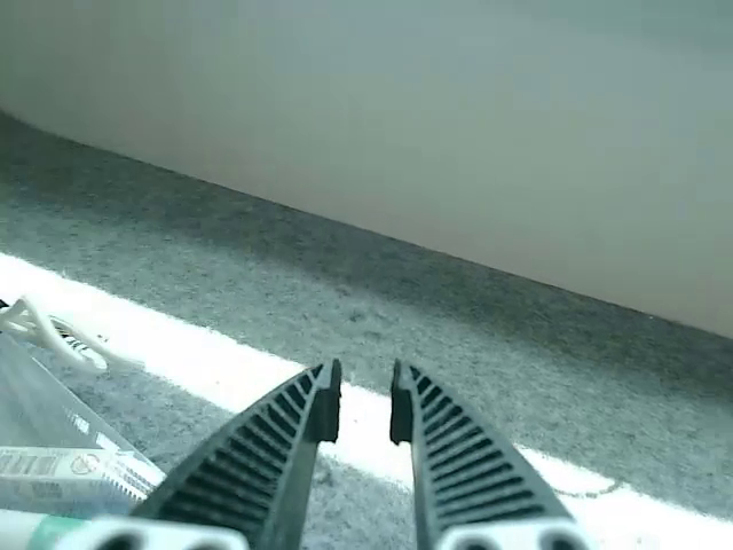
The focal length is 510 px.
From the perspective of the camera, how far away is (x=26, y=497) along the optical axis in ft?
0.697

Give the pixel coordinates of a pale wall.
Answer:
(458, 138)

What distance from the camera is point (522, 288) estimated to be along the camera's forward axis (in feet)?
1.464

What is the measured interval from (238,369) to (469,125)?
0.263 meters

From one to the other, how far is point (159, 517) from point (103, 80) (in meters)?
0.565

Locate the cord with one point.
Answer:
(46, 332)

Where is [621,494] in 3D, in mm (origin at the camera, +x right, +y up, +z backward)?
(127, -115, -274)

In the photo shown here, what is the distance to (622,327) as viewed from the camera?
41.8 cm

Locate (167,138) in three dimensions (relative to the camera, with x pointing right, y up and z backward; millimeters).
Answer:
(-217, 141, -530)

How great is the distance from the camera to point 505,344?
0.373 m

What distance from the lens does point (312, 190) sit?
19.68 inches

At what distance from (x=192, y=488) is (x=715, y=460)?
12.85 inches

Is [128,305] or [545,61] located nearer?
[128,305]

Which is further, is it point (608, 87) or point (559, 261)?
point (559, 261)

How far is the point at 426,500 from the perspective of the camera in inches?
3.31

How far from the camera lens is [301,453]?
10.0 centimetres

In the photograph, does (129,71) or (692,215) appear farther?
(129,71)

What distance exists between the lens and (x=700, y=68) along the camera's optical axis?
352 millimetres

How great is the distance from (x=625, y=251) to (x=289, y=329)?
0.921 feet
